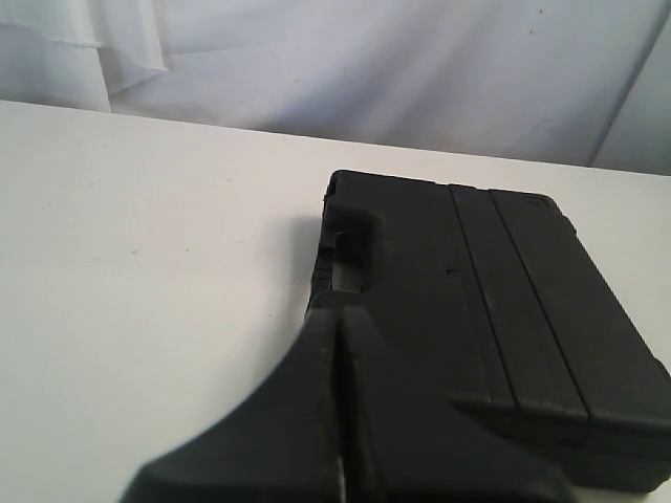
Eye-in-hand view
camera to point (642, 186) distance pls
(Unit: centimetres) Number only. 68.0
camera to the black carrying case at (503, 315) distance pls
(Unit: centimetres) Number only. 33.3
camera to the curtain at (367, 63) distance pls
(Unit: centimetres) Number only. 81.5
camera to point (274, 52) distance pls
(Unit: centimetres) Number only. 81.8
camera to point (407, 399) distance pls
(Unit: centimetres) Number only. 7.8
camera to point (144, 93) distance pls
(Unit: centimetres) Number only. 87.8
